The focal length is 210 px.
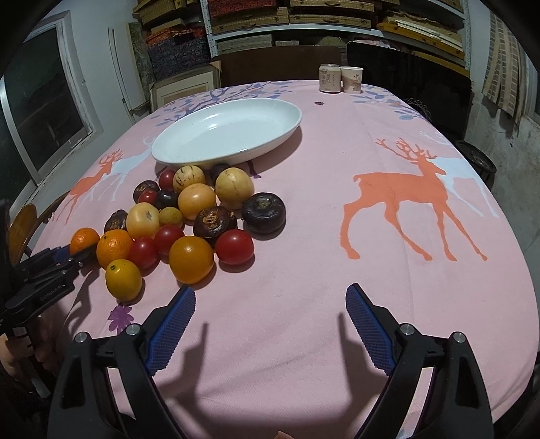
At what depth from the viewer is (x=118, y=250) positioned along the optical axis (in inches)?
6.35

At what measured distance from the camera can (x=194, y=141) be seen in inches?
13.13

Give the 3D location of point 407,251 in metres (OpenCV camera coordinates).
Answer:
(0.124, 0.019, 0.161)

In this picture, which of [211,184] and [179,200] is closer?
[179,200]

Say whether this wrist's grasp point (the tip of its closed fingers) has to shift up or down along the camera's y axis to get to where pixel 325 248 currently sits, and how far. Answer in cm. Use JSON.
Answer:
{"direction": "up", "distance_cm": 2.1}

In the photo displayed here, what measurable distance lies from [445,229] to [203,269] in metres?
0.242

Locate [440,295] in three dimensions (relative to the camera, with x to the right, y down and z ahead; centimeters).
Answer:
(14.4, 5.6, 12.7)

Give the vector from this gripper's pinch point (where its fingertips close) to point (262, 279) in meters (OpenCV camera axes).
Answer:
(-0.009, 0.003, 0.033)

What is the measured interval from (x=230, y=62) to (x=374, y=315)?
1610 millimetres

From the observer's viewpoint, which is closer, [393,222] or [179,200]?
[393,222]

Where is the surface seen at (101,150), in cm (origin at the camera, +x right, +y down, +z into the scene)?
(-120.9, -56.2, 101.9)

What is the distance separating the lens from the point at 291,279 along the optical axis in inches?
6.30

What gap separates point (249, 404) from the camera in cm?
9.7

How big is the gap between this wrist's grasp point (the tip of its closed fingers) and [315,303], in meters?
0.038

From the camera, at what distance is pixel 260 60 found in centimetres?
105.8

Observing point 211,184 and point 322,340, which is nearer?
point 322,340

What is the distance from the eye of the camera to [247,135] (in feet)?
1.043

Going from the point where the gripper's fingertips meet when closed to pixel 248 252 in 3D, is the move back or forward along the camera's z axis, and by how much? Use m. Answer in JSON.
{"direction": "forward", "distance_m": 0.033}

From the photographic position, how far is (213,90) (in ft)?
2.117

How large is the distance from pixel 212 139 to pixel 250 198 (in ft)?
0.660

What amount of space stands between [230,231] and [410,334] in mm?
143

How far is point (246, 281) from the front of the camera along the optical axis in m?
0.163

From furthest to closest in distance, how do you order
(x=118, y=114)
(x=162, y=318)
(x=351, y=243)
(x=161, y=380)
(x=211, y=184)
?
1. (x=118, y=114)
2. (x=211, y=184)
3. (x=351, y=243)
4. (x=161, y=380)
5. (x=162, y=318)

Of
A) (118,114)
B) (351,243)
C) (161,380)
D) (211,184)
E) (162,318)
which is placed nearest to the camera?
(162,318)

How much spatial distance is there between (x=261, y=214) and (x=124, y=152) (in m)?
0.431

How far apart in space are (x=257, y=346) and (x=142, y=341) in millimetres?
84

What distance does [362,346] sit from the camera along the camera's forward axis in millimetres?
115
